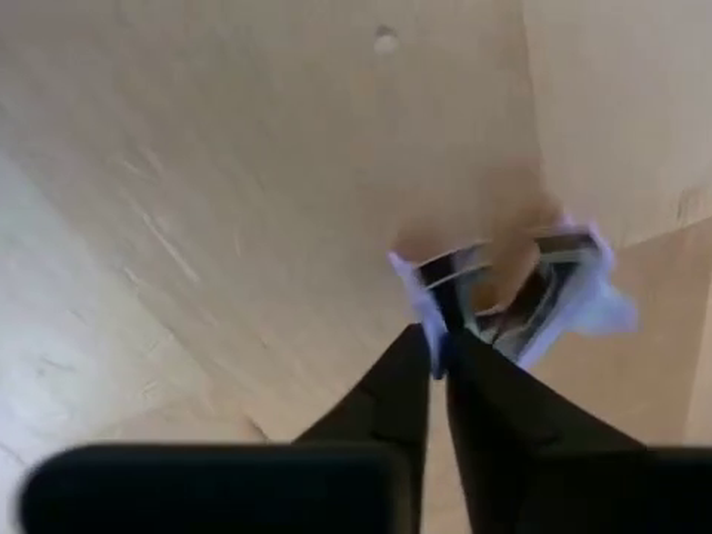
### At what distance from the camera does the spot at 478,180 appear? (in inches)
Maybe 4.0 inches.

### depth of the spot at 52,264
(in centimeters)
Around 10.2 centimeters.

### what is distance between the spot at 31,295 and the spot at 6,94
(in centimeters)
Just about 4.3 centimeters.

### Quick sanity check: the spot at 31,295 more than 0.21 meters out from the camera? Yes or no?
no

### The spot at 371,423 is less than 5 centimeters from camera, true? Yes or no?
no

